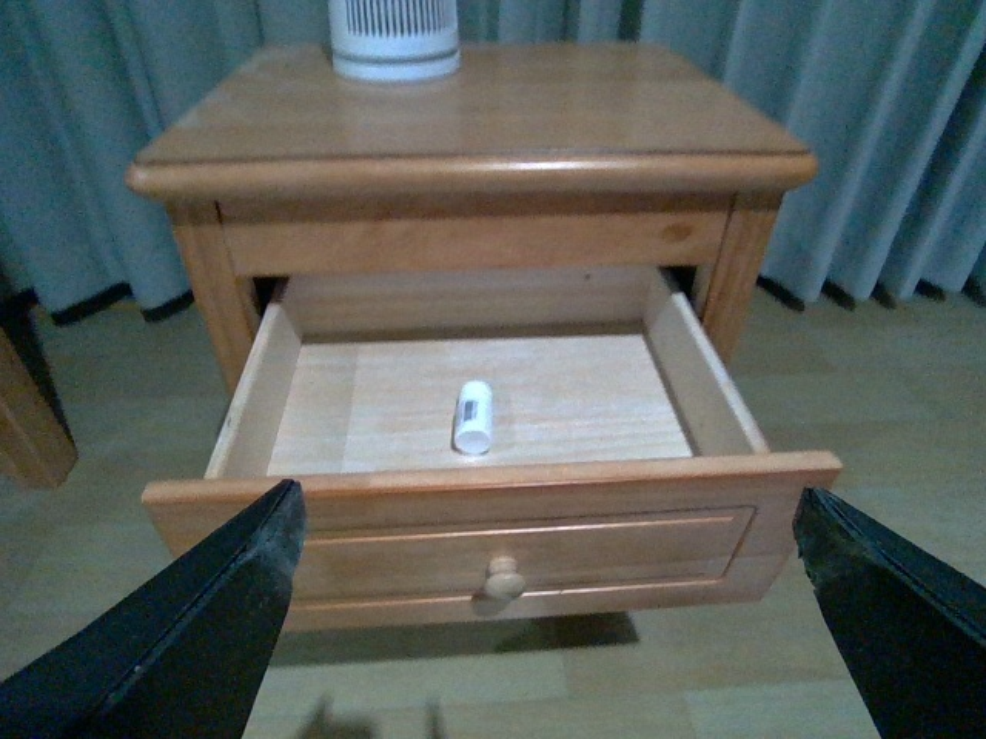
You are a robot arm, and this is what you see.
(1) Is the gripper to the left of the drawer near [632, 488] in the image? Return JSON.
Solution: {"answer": true}
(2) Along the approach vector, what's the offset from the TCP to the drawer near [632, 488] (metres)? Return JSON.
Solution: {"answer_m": 0.172}
